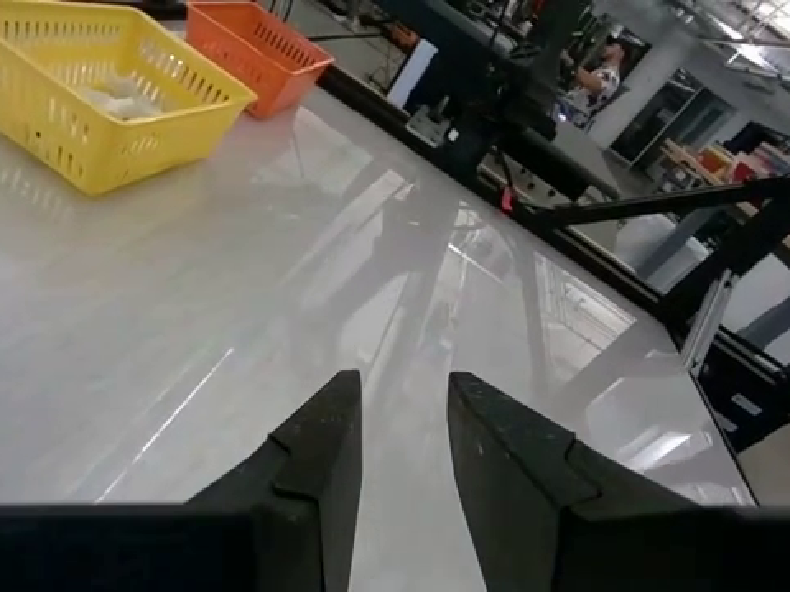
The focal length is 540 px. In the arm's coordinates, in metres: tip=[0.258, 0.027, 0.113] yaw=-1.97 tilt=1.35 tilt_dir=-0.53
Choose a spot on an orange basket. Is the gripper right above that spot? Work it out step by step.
Orange basket: pixel (242, 46)
Spot straight below the gripper: below the picture
Offset right in the picture ≈ -0.096 m
Offset up in the picture ≈ 0.426 m
Picture right, in the arm's axes = (cos(yaw), sin(yaw)) = (cos(-1.97), sin(-1.97)) = (-0.389, -0.921)
Picture up, in the arm's axes = (-sin(yaw), cos(yaw)) = (0.921, -0.389)
Move = offset right × picture right + offset up × picture up = -0.096 × (-0.389, -0.921) + 0.426 × (0.921, -0.389) = (0.430, -0.077) m
New position = tip + move = (0.258, 0.027) + (0.430, -0.077) = (0.688, -0.050) m
Distance to move = √(0.430² + (-0.077)²) = 0.437 m
Lined up (within 0.02 m)? 0.437 ≥ 0.02, so no
